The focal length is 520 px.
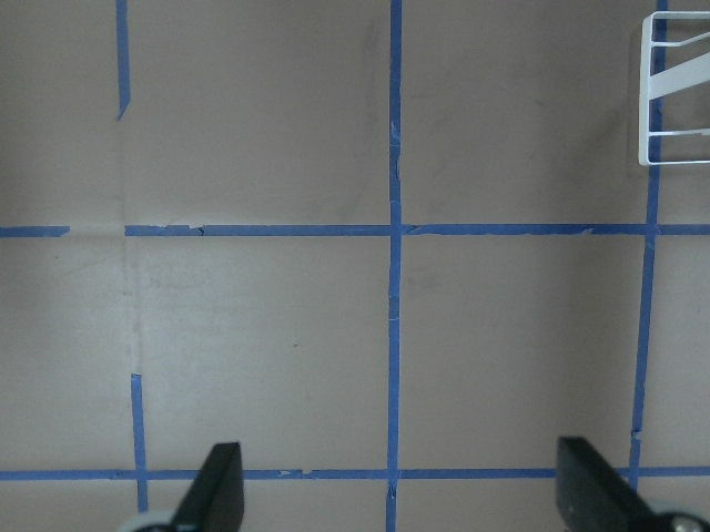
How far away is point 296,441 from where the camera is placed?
0.501 m

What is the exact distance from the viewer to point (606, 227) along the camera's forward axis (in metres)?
0.479

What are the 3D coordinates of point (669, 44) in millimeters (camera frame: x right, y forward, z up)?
(279, 458, 198)

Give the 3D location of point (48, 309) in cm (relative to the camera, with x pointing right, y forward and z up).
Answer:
(-29.1, 48.5, -4.1)

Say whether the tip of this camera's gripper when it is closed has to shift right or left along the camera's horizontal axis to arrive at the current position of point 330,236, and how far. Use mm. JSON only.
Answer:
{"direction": "left", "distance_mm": 37}

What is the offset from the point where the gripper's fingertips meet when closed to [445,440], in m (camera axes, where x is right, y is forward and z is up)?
(0.074, 0.342, -0.112)

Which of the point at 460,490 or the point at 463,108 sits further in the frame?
the point at 460,490

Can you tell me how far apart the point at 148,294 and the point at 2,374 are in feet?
0.535

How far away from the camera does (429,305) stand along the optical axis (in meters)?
0.487

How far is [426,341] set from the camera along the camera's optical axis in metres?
0.491

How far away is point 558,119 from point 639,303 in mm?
190

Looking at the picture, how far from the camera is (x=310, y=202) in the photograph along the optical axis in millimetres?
475

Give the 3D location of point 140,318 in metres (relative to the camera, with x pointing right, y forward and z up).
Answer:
(-0.204, 0.486, -0.050)

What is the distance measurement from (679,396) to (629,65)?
31.6 cm

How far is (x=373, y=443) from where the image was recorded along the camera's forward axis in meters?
0.502

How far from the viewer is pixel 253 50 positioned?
0.459 metres

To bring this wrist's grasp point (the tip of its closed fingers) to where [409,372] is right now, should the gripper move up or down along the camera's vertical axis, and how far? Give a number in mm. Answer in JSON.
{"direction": "down", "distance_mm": 45}

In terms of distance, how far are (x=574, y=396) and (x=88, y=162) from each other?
1.659 feet

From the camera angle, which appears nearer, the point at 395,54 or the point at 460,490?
the point at 395,54

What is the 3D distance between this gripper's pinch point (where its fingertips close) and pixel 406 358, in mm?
336

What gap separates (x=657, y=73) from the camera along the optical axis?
0.466 m

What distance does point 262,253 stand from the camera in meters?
0.480

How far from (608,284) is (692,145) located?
0.146 metres

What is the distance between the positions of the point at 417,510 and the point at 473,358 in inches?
6.41

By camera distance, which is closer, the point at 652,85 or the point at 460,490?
the point at 652,85
